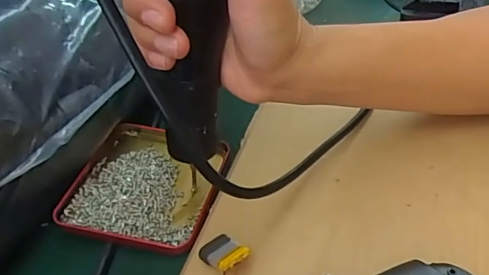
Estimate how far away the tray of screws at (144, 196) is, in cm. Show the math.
Endpoints: (83, 167), (202, 226)
Actual size ~ 9.7 cm
Apparent size = sqrt((202 - 83)**2 + (226 - 167)**2) = 133 px
Focal length ~ 460 px
Depth = focal length * actual size / apparent size = 460 * 9.7 / 133 = 33.5 cm
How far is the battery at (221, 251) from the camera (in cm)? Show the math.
Endpoints: (198, 256), (250, 250)
Actual size ~ 3.2 cm
Apparent size = sqrt((250 - 198)**2 + (256 - 250)**2) = 52 px
Depth = focal length * actual size / apparent size = 460 * 3.2 / 52 = 28.3 cm
